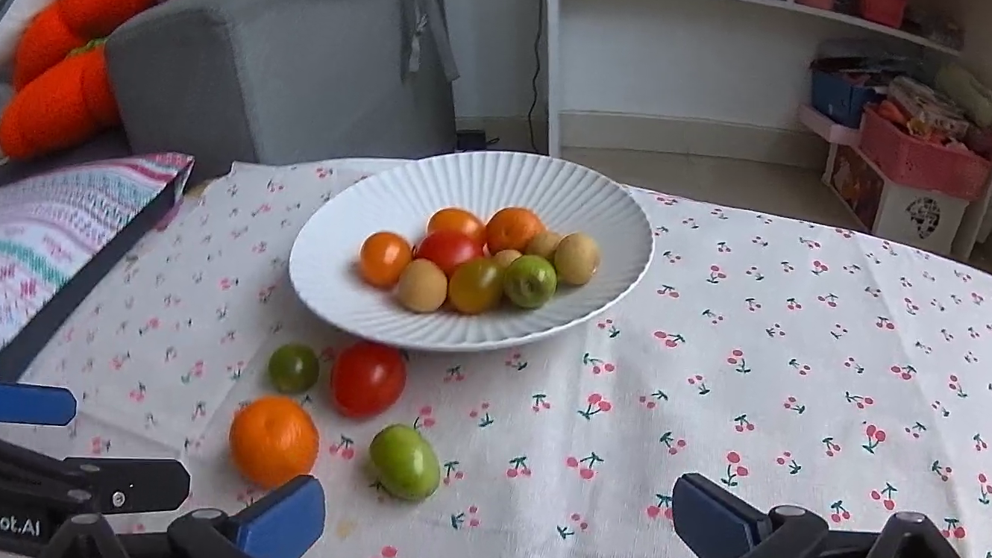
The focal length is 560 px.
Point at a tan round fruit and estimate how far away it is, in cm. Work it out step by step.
Pixel: (579, 256)
Edge pixels: (568, 283), (585, 234)
Span in pixels = √((585 - 568)² + (283 - 234)²) = 52 px
Actual span ≈ 2.7 cm
Depth = focal length × actual span / span in pixels = 560 × 2.7 / 52 = 29.1 cm
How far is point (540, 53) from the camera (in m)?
1.09
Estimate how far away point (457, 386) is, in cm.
28.0
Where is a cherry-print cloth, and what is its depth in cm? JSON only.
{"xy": [852, 377], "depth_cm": 26.8}
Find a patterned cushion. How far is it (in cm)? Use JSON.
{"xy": [32, 246], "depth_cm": 33.1}
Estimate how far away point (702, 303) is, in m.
0.32
